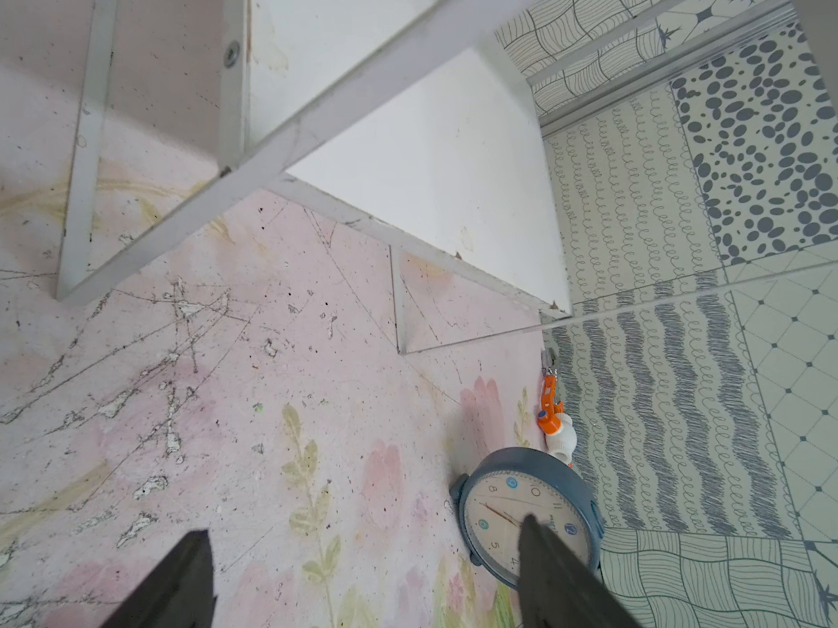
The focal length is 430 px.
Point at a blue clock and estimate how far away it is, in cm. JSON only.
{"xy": [520, 483], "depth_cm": 40.1}
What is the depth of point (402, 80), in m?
0.092
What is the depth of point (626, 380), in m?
0.727
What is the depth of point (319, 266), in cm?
36.8
